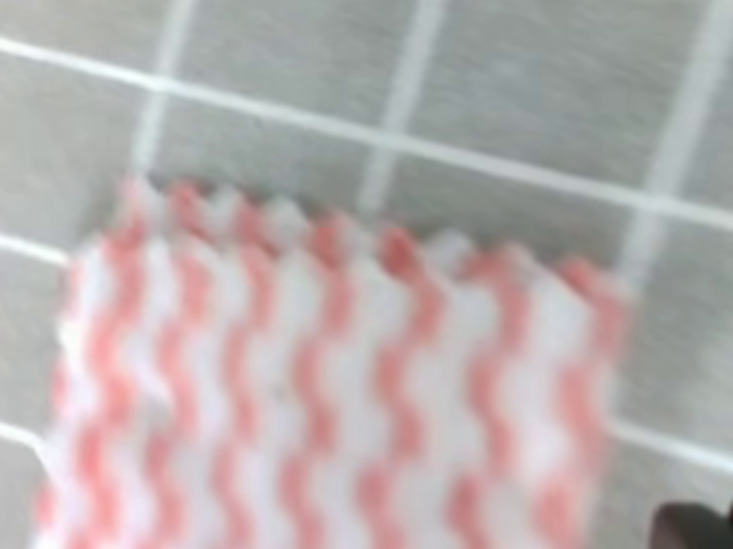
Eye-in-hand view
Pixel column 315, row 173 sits 0.210 metres from the camera.
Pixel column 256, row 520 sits 0.212 metres from the camera.
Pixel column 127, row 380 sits 0.220 metres from the camera.
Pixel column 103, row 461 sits 0.221 metres from the camera.
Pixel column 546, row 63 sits 0.198 metres from the camera.
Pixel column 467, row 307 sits 0.201 metres from the camera.
